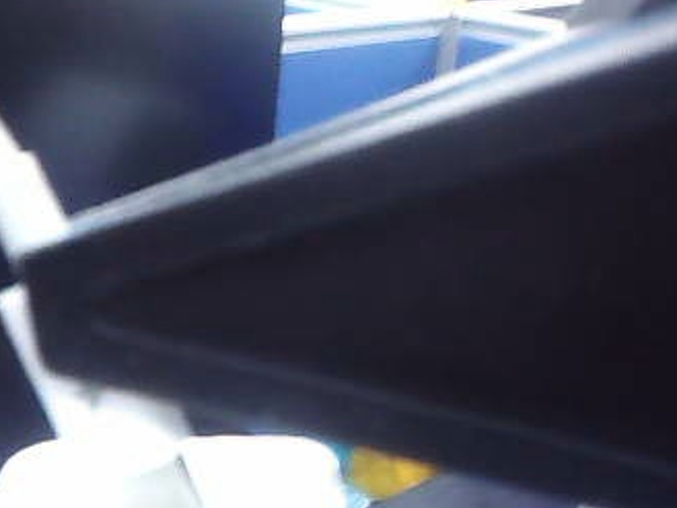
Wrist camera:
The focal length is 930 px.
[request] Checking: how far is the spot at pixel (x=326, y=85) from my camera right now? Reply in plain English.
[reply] The spot at pixel (x=326, y=85) appears at a camera distance of 79.7 centimetres.
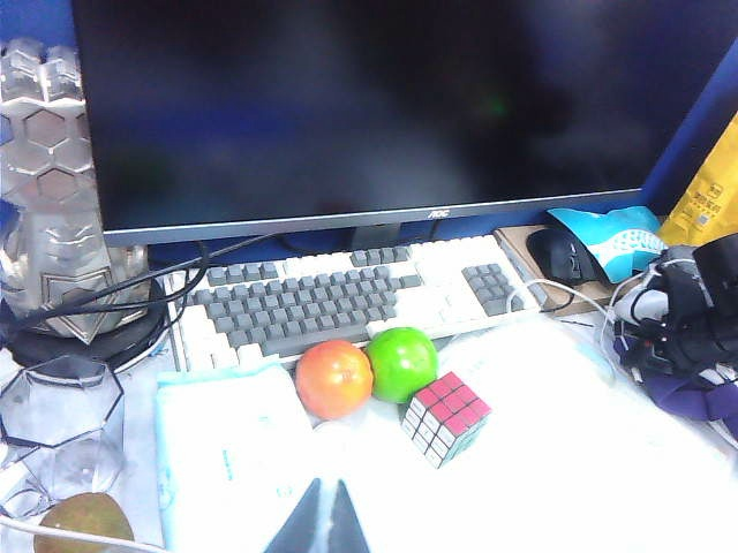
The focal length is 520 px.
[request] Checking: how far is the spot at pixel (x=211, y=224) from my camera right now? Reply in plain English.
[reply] The spot at pixel (x=211, y=224) appears at a camera distance of 42.6 centimetres.
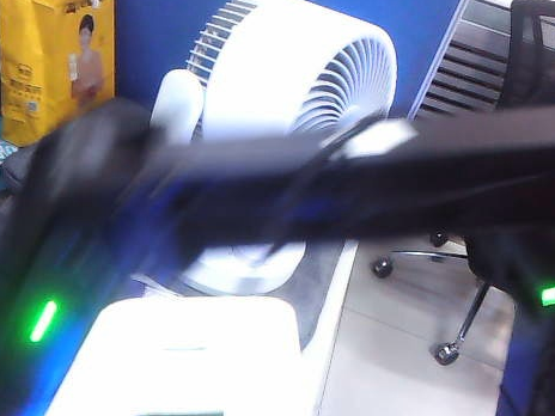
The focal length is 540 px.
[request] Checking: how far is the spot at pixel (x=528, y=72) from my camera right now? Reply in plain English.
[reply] The spot at pixel (x=528, y=72) appears at a camera distance of 175.8 centimetres.
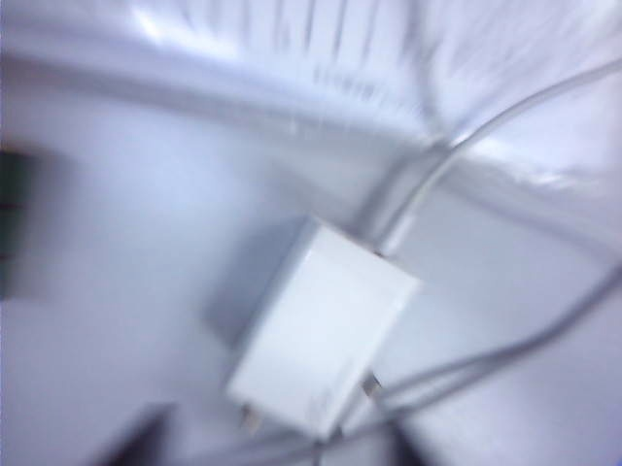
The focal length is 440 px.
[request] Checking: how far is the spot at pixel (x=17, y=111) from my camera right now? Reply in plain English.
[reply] The spot at pixel (x=17, y=111) appears at a camera distance of 15.3 centimetres.
